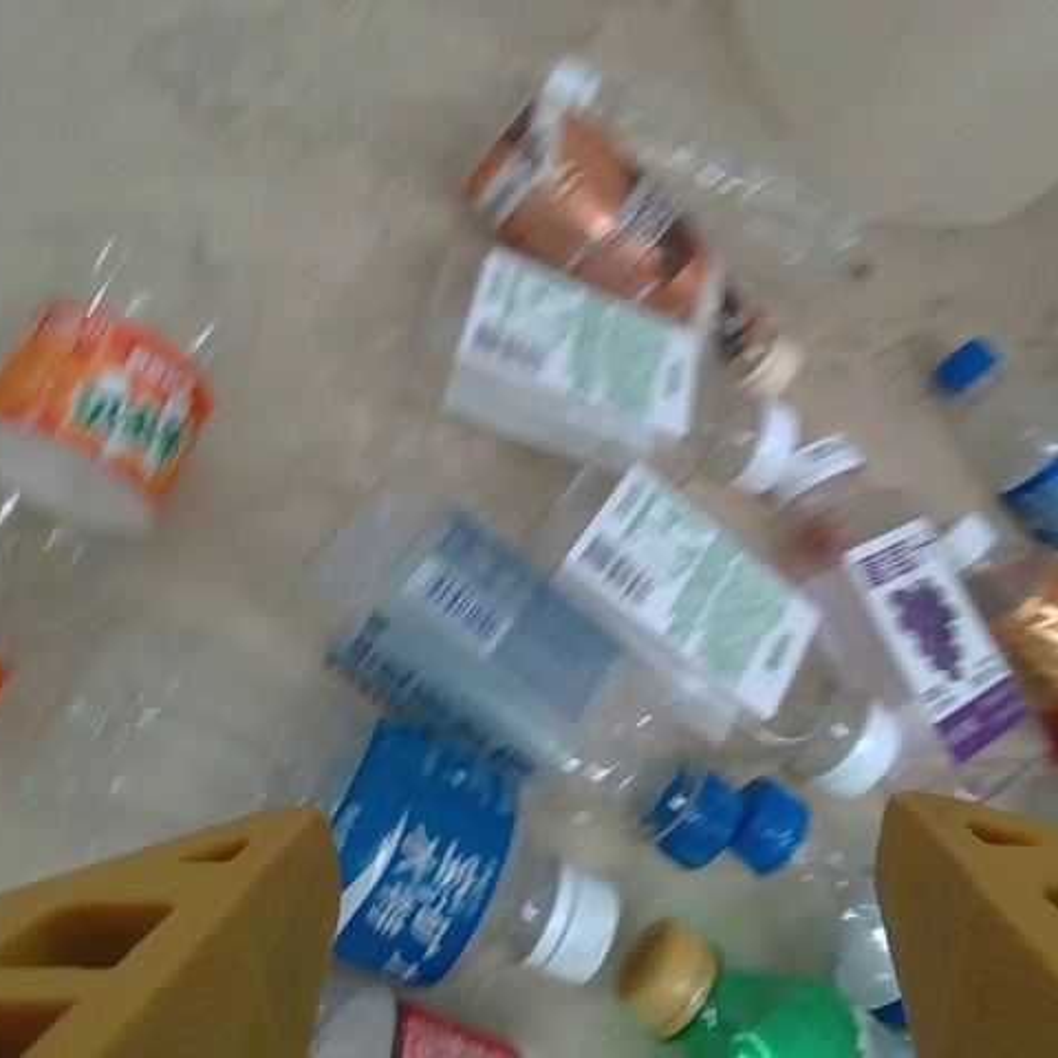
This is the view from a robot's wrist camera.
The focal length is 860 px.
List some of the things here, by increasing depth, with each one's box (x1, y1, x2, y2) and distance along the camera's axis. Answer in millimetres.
- clear bottle blue label: [333, 723, 518, 987]; 224 mm
- clear plastic bottle: [293, 476, 741, 868]; 256 mm
- green plastic bottle: [619, 919, 866, 1058]; 257 mm
- clear bottle blue label: [328, 509, 626, 771]; 258 mm
- clear plastic bottle: [24, 617, 619, 985]; 264 mm
- clear plastic bottle: [529, 463, 864, 767]; 305 mm
- clear bottle white label: [560, 465, 820, 721]; 310 mm
- clear plastic bottle: [425, 245, 800, 494]; 321 mm
- clear bottle white label: [456, 249, 703, 439]; 325 mm
- clear plastic bottle: [776, 434, 1045, 800]; 337 mm
- clear bottle white label: [829, 518, 1027, 763]; 347 mm
- clear plastic bottle: [551, 57, 871, 284]; 394 mm

